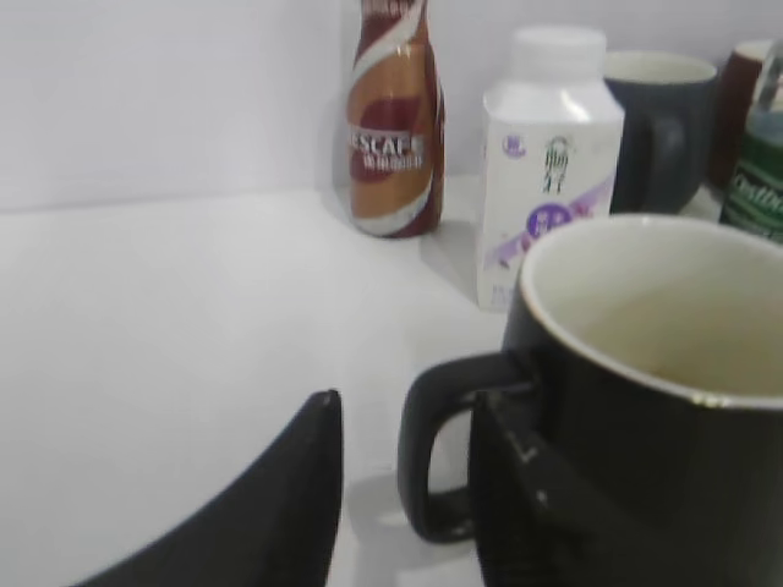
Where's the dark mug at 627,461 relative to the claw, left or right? Right
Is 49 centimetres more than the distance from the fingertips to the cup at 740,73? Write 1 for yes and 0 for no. 1
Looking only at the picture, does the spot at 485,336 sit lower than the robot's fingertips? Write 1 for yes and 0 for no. 0
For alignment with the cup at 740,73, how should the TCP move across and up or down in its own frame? Right: 21.6 centimetres, then up: 5.6 centimetres
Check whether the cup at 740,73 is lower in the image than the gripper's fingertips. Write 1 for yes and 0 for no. 0
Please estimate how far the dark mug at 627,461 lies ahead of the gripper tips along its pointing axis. 0.9 centimetres
